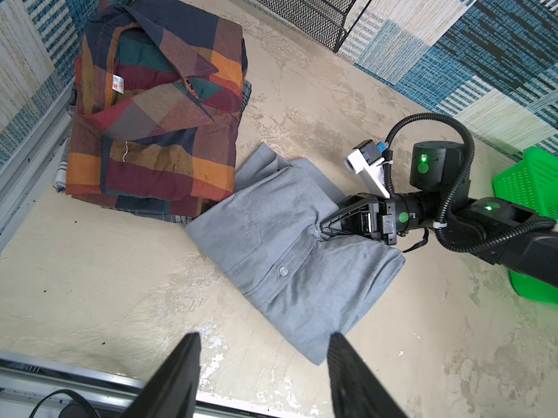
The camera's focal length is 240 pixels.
The forward offset of the plaid shirt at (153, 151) from the gripper's fingertips along the approach axis is 23.9 cm.
Measured left/right from the fingertips, the plaid shirt sits 13.2 cm left.
